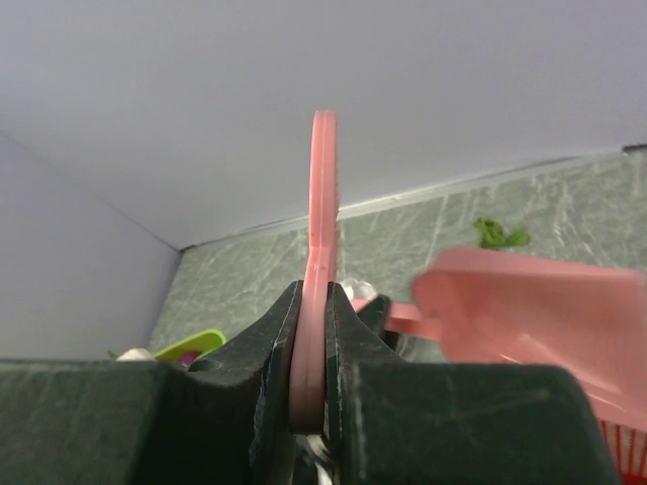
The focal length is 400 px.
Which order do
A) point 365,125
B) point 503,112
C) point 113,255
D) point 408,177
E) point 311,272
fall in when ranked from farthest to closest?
point 113,255
point 408,177
point 365,125
point 503,112
point 311,272

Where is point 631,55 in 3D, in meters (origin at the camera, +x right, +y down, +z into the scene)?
(0.425, -0.263, 0.558)

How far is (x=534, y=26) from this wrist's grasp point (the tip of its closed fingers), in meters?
0.583

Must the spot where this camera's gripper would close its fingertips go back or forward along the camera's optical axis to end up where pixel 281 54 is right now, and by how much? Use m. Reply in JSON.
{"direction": "forward", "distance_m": 0.488}

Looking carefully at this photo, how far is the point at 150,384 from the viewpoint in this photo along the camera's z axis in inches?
1.30

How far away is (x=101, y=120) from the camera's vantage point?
2.652 ft

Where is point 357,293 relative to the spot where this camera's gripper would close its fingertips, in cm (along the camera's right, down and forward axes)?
(4.7, 6.5, 47.9)

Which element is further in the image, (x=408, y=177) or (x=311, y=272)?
(x=408, y=177)

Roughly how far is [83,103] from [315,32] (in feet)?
1.645

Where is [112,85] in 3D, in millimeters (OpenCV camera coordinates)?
(-406, -289, 733)

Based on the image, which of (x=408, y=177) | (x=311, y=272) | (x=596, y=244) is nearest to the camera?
(x=311, y=272)

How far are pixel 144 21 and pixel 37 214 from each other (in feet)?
1.762

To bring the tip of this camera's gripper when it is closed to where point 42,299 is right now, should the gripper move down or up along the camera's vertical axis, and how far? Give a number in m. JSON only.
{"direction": "down", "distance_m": 0.111}

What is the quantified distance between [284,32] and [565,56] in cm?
41.8

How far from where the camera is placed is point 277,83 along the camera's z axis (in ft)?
2.244

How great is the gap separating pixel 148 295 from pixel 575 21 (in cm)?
110.6

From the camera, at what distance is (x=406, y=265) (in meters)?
0.764

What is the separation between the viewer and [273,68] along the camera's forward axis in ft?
2.166

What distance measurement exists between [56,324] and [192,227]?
1.289 feet

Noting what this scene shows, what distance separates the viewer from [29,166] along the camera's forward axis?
0.893 meters

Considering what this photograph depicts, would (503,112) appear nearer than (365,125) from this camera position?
Yes

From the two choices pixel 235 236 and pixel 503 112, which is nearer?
pixel 503 112

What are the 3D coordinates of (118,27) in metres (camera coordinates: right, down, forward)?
(-0.344, -0.345, 0.637)

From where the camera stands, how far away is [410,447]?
3.0cm

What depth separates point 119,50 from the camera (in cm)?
67.0

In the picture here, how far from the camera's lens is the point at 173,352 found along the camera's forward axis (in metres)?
0.824

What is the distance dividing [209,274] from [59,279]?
33.8 cm
